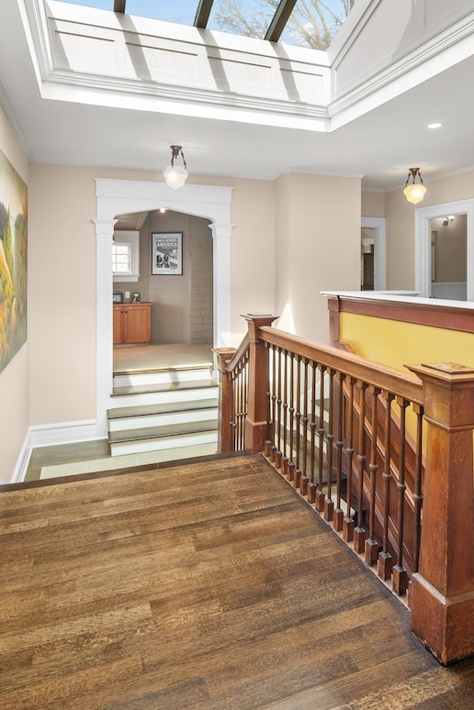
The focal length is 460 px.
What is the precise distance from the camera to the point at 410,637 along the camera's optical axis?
1582 mm

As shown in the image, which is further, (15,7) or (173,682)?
(15,7)

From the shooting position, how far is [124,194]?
5.10 metres

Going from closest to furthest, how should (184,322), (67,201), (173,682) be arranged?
(173,682) < (67,201) < (184,322)

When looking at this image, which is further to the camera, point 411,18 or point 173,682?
point 411,18

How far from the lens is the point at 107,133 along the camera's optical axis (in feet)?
12.8

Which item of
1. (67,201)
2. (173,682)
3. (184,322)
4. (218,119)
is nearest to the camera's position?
(173,682)

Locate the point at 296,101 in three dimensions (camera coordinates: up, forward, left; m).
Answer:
(2.11, 3.68, -0.49)

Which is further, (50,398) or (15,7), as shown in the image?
(50,398)

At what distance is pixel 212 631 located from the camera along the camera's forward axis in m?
1.61

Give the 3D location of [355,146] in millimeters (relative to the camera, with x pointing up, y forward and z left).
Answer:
(2003, 4280, -1129)

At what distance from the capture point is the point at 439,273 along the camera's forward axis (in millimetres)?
7867

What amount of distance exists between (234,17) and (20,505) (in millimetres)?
3772

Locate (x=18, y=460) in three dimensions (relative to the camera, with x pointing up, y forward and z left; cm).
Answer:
(-93, 416, 193)

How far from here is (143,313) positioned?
828cm

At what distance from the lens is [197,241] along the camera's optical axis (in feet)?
26.2

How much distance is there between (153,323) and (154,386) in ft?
10.0

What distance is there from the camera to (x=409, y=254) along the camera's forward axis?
612cm

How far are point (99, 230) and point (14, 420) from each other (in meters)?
2.25

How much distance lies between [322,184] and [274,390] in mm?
3303

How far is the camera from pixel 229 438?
148 inches

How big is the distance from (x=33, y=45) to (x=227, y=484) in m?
2.78

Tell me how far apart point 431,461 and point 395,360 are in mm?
2317
